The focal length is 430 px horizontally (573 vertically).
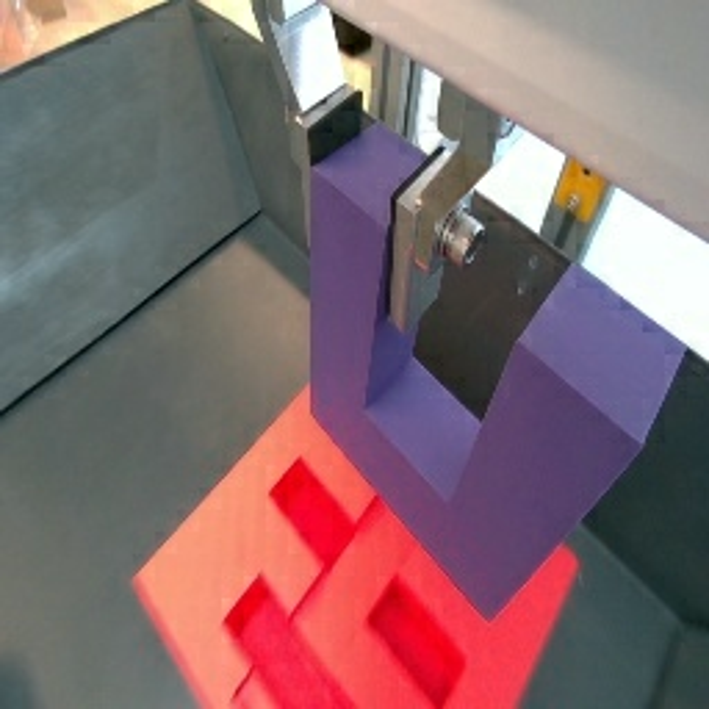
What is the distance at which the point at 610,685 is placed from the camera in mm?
328

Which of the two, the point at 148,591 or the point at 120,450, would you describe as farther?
the point at 120,450

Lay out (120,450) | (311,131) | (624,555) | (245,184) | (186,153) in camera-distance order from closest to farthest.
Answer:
(311,131) < (624,555) < (120,450) < (186,153) < (245,184)

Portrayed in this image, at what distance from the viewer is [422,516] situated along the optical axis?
17.2cm

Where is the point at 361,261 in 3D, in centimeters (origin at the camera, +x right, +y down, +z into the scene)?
(0.5, -2.1, 13.3)

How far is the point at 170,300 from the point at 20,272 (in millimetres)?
141

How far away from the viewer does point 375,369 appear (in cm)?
16.0

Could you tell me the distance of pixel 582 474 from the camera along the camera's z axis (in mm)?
105

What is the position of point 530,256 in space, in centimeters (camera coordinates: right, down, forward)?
(14.9, -5.9, 34.8)

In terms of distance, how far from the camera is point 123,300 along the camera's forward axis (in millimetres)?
474

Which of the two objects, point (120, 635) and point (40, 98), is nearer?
point (120, 635)

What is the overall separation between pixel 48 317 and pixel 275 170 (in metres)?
0.27

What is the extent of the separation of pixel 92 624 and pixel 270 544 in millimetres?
156

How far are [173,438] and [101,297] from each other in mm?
153

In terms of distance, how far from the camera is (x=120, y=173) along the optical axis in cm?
47.5

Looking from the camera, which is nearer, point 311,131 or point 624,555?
point 311,131

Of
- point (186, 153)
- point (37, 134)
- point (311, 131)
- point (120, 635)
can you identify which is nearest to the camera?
point (311, 131)

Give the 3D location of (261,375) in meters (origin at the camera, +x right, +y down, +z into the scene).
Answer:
(-0.088, 0.017, 0.449)

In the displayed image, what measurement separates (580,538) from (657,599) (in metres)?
0.07

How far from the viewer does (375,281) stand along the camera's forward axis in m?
0.13

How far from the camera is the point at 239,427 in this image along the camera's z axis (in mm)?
421

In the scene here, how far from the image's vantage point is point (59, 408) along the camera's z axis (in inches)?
16.76

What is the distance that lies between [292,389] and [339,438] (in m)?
0.25
